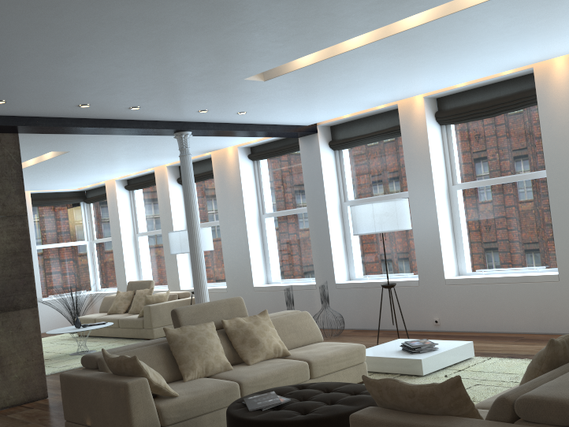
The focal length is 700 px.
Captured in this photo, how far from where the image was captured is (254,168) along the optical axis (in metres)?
11.8

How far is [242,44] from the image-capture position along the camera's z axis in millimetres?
5547

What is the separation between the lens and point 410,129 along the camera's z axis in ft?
30.1

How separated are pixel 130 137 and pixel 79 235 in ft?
23.2

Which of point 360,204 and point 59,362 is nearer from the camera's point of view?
point 360,204

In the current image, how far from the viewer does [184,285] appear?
512 inches

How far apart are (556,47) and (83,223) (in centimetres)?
1146

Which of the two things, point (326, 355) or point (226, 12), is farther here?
point (326, 355)

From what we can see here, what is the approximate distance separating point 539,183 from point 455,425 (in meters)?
6.02

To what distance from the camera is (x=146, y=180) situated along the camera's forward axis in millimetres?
14006

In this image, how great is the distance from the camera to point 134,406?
470 cm

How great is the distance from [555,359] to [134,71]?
13.4 ft

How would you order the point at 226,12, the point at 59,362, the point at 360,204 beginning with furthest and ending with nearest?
the point at 59,362 > the point at 360,204 > the point at 226,12

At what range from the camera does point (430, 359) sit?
6.54 m

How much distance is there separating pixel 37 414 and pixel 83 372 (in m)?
1.77

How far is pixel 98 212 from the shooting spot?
51.1 feet

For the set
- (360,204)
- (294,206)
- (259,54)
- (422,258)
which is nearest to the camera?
(259,54)

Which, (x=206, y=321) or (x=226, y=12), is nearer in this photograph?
(x=226, y=12)

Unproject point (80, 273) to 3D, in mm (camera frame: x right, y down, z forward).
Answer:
(-4605, 1362, 15557)

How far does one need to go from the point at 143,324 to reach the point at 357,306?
142 inches

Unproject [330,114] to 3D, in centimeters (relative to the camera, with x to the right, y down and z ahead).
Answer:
(61, -132, 945)

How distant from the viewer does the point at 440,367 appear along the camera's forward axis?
21.8ft

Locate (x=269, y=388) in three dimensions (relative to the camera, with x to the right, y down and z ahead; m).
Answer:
(-0.12, 1.40, 5.58)
